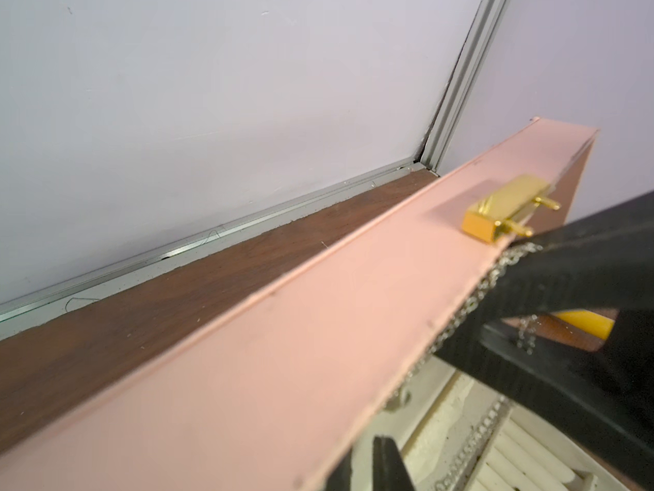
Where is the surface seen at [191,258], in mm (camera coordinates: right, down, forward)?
(-140, 13, 377)

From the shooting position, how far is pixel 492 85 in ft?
1.790

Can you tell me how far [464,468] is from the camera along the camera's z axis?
0.684 ft

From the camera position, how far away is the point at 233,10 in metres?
0.298

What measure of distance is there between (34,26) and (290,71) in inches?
7.93

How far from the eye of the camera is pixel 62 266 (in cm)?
33.8

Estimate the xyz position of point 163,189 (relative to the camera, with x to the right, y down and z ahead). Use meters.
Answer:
(-0.159, -0.052, 0.357)

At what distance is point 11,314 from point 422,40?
1.736ft

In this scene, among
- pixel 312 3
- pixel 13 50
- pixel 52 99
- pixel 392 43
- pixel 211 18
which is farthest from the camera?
pixel 392 43

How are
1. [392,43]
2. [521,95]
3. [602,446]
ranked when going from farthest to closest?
[521,95] > [392,43] > [602,446]

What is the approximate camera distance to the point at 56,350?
29.3 centimetres

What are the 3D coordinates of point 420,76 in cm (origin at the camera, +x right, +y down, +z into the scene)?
(14.3, -23.9, 51.0)

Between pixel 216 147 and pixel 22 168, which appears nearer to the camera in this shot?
pixel 22 168

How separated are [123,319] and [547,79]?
23.90 inches

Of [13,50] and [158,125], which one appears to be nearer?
[13,50]

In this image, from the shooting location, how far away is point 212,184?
389mm

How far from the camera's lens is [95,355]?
0.964ft

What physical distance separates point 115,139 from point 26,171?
62 millimetres

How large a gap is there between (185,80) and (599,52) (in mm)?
516

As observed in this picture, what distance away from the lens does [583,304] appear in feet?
0.221

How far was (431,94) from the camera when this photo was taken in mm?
557

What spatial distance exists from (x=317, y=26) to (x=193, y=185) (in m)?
0.201

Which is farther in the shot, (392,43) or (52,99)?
(392,43)
